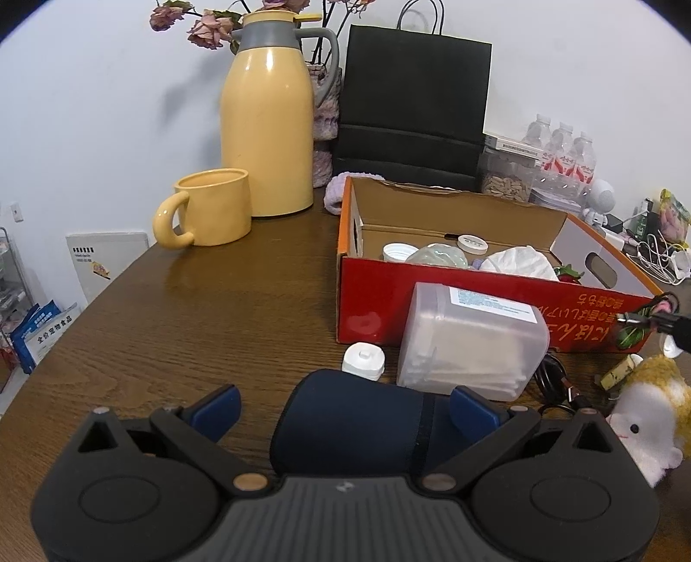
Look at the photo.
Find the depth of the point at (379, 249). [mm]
approx. 359 mm
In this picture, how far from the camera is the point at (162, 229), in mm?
approx. 291 mm
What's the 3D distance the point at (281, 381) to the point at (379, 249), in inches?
approx. 8.3 in
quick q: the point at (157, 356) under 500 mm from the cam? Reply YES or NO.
YES
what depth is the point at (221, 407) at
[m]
approx. 0.119 m
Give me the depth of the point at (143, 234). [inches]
approx. 29.9 in
